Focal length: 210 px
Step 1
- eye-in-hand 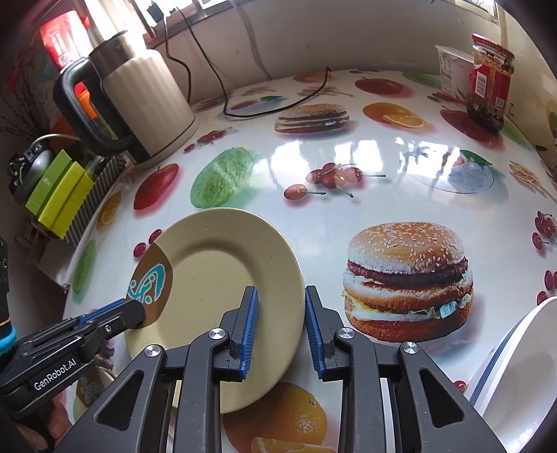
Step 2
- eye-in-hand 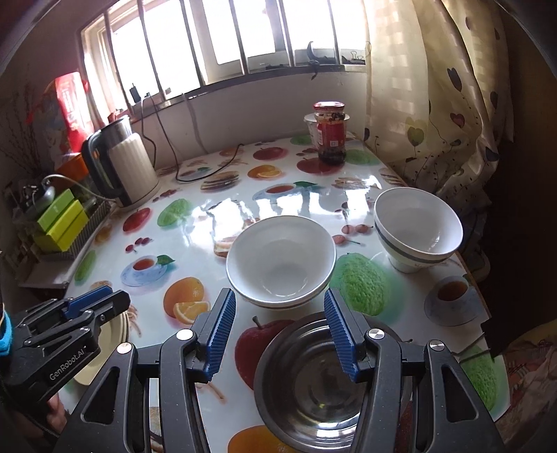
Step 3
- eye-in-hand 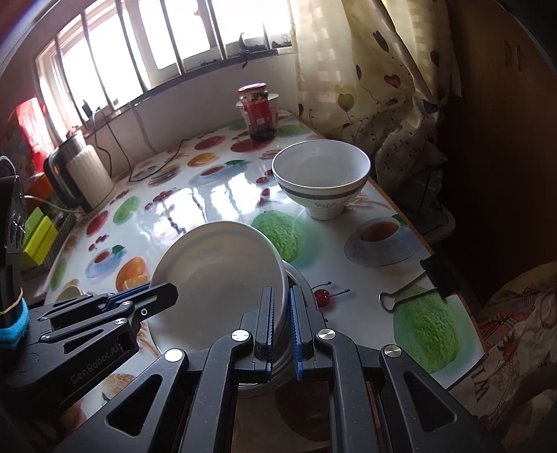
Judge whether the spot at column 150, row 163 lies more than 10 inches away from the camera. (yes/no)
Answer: Yes
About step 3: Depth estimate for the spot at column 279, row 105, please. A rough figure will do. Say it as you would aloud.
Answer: Twenty-four inches
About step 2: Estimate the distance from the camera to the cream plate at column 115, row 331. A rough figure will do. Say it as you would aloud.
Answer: Eight inches
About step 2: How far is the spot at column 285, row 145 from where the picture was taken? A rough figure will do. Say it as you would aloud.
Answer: Twenty-three inches
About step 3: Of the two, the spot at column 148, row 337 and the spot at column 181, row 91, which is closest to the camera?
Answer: The spot at column 148, row 337
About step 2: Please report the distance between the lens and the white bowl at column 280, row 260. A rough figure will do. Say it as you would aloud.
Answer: Nine inches
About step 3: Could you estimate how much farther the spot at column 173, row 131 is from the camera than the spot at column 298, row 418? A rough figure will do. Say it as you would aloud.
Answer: Nineteen inches
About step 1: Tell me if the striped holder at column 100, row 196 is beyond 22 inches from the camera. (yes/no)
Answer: No
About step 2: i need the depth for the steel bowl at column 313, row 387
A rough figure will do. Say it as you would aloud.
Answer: Six inches
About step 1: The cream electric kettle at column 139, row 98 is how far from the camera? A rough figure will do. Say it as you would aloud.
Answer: Eight inches
